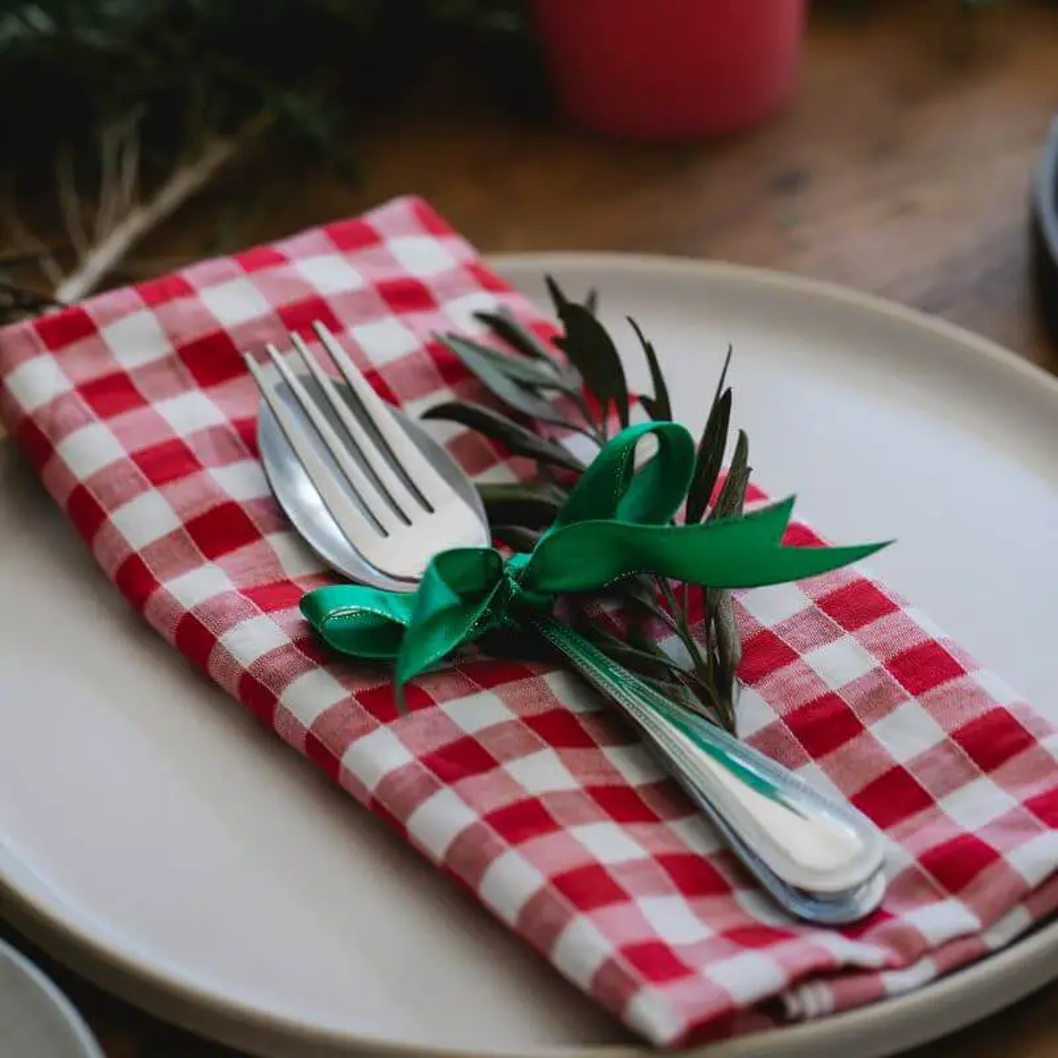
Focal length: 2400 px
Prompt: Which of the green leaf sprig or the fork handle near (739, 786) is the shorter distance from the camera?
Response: The fork handle

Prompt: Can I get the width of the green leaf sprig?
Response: Roughly 6.6 centimeters

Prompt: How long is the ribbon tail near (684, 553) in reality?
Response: Roughly 7.8 centimeters

